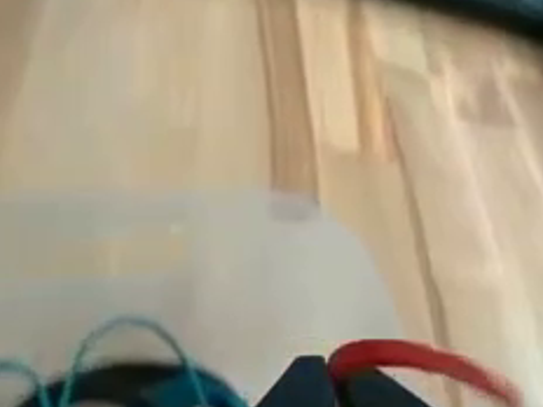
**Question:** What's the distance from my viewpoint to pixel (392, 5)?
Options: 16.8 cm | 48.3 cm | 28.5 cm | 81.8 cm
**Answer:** 48.3 cm

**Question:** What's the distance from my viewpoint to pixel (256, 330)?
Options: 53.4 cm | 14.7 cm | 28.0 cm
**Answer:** 28.0 cm

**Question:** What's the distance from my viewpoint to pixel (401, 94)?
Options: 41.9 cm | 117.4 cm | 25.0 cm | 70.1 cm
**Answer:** 41.9 cm

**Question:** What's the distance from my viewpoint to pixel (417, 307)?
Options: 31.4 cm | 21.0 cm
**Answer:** 31.4 cm

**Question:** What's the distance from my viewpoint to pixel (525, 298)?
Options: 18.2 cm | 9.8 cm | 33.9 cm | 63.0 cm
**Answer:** 33.9 cm

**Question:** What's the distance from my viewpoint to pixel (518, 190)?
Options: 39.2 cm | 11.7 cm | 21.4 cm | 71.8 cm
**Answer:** 39.2 cm

